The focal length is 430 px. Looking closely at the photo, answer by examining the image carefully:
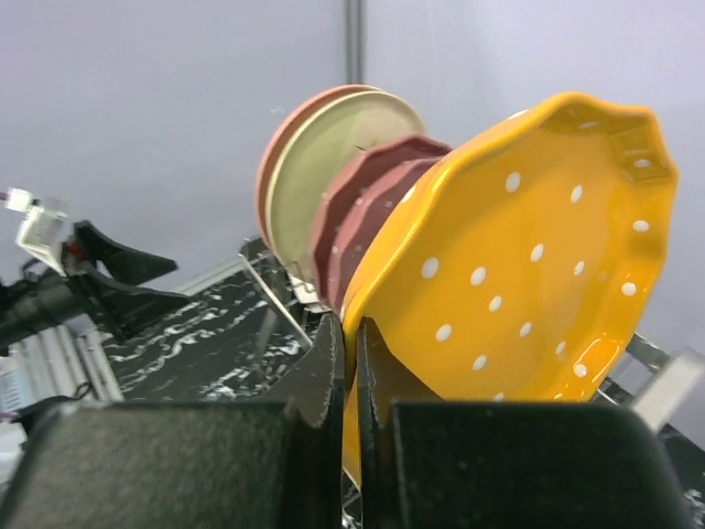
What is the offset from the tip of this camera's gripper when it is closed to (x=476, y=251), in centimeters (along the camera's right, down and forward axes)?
(5.2, -2.7, 3.2)

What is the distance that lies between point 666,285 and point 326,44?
0.723 meters

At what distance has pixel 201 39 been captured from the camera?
70.1 cm

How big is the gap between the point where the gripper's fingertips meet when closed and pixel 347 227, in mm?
211

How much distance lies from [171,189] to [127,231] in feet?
0.387

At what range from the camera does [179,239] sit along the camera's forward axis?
0.903 metres

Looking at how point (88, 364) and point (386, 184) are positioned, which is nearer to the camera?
point (386, 184)

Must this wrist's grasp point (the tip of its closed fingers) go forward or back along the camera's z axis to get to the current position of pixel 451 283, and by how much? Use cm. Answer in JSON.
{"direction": "forward", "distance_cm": 2.9}

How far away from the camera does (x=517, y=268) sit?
7.92 inches

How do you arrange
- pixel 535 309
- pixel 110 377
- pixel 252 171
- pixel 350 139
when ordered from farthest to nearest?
pixel 252 171
pixel 110 377
pixel 350 139
pixel 535 309

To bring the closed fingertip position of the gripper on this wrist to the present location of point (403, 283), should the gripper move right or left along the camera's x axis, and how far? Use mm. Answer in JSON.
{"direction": "right", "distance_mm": 19}

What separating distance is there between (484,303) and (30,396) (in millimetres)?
862

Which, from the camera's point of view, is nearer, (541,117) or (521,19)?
(541,117)

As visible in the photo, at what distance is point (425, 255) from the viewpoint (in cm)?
16.2

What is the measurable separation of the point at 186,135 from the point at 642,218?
758mm

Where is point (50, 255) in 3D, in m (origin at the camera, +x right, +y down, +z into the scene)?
(-0.305, -0.014, 0.424)

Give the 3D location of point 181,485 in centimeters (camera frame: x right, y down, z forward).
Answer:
(-1.2, 1.5, 3.0)

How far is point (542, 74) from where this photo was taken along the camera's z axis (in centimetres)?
60.5

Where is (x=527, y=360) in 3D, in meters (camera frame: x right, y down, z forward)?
(0.093, 0.050, 0.235)

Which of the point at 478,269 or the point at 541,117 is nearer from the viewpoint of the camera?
the point at 541,117

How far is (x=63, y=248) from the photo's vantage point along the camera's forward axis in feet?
1.472

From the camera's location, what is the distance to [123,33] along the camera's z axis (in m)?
0.635

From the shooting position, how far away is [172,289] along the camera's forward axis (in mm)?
926

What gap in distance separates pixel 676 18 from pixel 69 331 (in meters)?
1.068

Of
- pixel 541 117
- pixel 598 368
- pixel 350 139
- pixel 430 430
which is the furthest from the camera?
pixel 350 139

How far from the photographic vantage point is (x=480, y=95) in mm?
705

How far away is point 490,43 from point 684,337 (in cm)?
52.1
